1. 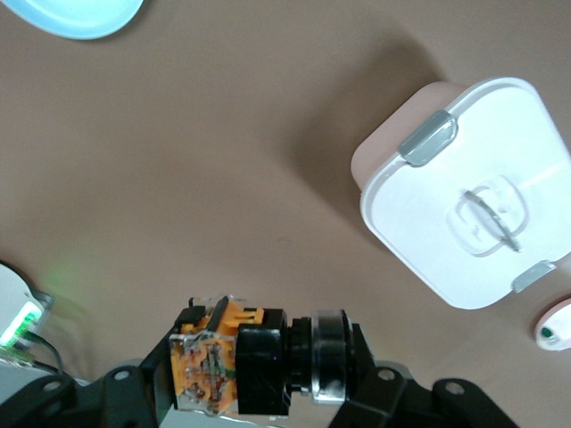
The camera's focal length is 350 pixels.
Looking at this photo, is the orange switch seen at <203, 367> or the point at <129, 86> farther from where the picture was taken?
the point at <129, 86>

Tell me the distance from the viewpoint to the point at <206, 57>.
around 44.7 centimeters

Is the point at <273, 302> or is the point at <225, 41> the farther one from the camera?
the point at <273, 302>

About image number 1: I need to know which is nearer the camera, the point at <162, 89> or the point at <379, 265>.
the point at <162, 89>

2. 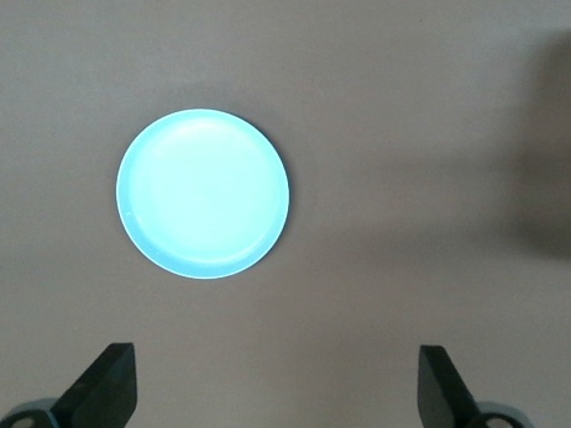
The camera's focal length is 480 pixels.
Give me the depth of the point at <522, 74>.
around 49.5 centimeters

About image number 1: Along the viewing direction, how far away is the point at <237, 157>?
around 52.1 centimeters

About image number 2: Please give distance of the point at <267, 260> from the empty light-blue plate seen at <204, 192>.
around 10.4 centimeters

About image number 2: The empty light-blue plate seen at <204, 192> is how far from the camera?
around 53.2 centimeters

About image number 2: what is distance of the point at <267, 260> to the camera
around 55.0 centimeters

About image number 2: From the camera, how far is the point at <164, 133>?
around 51.7 centimeters

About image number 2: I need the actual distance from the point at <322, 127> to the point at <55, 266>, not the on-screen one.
around 34.4 centimeters

